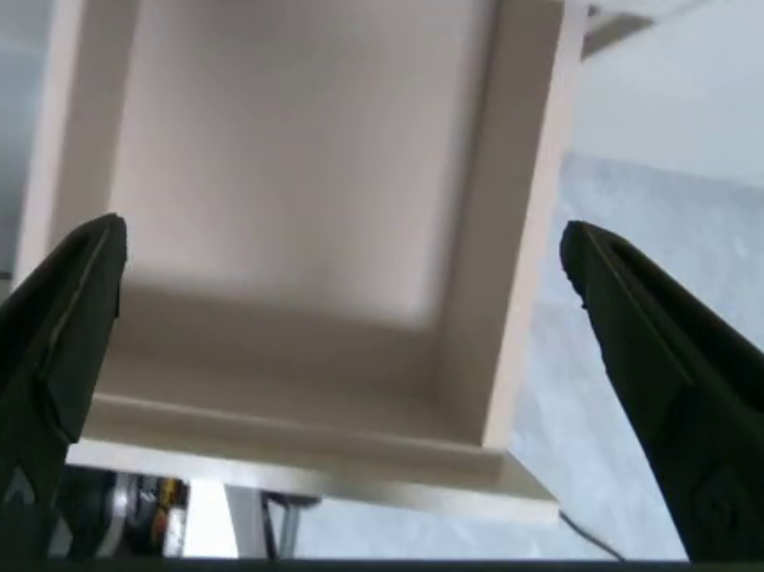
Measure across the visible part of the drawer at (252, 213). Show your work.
True size ≈ 36.7 cm
Edge pixels: (28, 185), (546, 250)
Size in the image = √((546 − 28)² + (250 − 185)²) = 522 px
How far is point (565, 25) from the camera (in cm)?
40.3
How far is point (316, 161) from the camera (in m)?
0.544
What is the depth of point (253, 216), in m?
0.542
